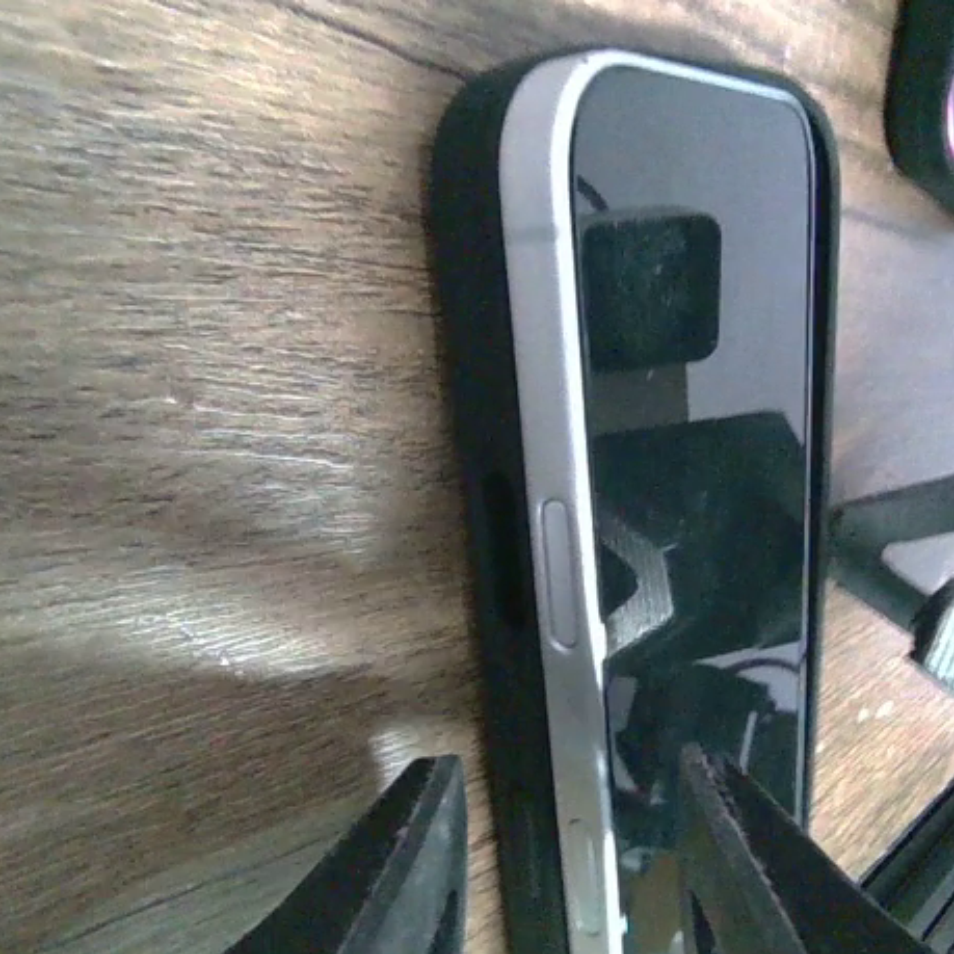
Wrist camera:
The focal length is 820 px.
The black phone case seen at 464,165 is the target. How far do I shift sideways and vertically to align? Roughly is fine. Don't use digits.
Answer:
one centimetre left, seven centimetres up
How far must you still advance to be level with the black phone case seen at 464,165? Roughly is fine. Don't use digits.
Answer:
two centimetres
